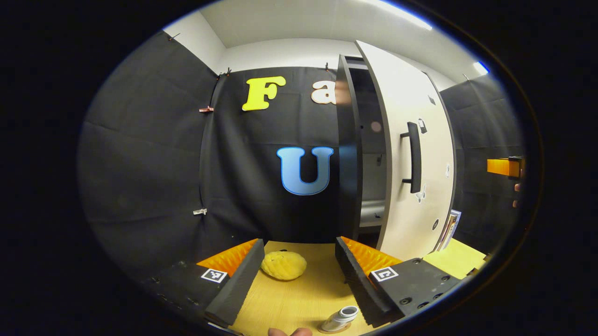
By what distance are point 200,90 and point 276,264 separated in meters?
1.193

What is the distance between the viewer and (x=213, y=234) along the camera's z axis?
2.539ft

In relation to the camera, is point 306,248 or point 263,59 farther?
point 263,59

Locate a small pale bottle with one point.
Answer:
(340, 318)

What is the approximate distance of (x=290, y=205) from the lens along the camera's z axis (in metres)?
0.826

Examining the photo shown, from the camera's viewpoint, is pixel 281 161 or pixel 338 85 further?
pixel 281 161

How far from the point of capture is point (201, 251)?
64.9cm

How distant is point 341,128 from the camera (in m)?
0.564

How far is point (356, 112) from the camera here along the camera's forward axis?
1.193 feet

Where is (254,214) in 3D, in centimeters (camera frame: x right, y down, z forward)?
(-26.0, 29.9, 83.0)

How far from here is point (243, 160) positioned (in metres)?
0.836

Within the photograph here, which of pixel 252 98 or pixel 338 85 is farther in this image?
pixel 252 98

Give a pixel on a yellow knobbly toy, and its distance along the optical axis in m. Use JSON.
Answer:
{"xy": [283, 265], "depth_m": 0.458}

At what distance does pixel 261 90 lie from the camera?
875 mm

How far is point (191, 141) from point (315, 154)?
0.745m

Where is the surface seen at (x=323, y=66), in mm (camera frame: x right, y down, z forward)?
(203, -954, 916)

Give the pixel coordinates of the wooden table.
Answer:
(290, 304)

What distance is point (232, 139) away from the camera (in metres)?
0.840

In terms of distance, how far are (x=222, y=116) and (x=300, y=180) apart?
27.97 inches

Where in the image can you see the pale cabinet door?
(411, 154)

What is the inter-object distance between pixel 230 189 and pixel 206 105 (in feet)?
2.266
